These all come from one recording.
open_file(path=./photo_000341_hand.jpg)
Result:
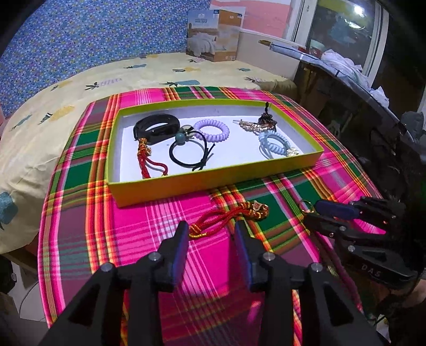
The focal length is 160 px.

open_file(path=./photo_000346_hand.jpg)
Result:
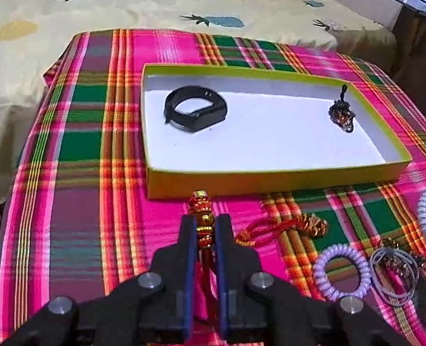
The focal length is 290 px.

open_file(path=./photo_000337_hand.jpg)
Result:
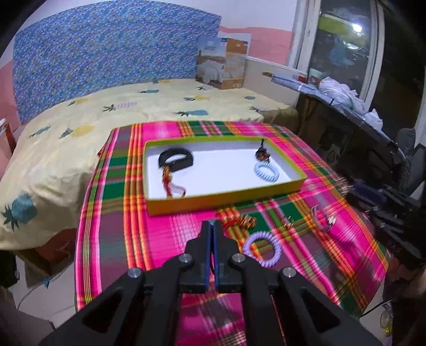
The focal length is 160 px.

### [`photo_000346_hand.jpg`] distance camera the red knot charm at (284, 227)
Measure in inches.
approximately 8.7 inches

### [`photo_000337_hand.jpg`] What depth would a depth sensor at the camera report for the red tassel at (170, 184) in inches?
approximately 10.0 inches

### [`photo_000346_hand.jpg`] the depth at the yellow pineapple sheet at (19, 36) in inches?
approximately 18.8 inches

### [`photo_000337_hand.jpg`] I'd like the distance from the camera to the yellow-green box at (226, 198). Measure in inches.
approximately 8.9 inches

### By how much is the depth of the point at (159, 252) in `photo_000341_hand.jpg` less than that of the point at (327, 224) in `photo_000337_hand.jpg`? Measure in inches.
5.9 inches

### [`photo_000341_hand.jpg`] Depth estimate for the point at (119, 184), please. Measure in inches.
approximately 4.5 inches

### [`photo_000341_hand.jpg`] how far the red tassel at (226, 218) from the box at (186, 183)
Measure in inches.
approximately 1.9 inches

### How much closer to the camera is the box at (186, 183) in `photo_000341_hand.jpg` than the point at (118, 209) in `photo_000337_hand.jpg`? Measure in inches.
2.3 inches

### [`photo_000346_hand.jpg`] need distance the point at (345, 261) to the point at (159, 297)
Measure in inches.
approximately 7.5 inches

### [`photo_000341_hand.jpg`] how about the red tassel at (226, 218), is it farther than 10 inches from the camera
no

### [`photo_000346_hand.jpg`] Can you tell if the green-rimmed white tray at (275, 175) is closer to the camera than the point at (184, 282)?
no

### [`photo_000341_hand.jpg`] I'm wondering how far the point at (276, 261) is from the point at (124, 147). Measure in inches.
approximately 8.1 inches

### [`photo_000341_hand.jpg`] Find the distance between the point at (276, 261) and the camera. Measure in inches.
approximately 2.8 inches

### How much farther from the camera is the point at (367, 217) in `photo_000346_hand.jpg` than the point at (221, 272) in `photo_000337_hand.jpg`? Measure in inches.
7.0 inches

